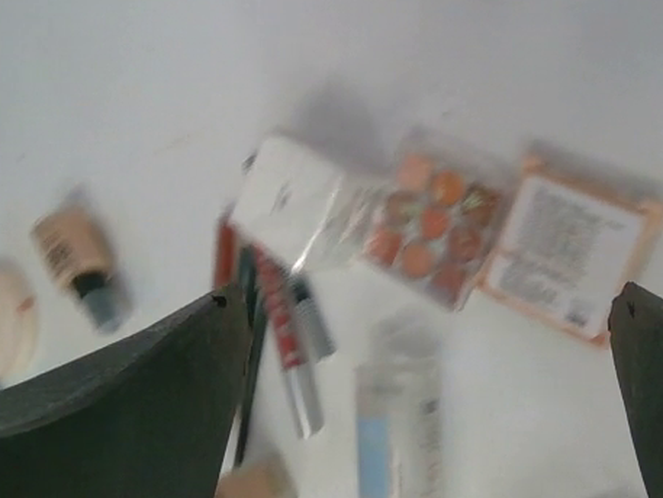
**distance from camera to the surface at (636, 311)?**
~0.124m

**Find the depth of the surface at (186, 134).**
~0.435m

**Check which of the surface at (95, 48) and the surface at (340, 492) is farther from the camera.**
the surface at (95, 48)

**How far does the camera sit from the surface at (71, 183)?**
~0.512m

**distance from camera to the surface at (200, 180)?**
~0.427m

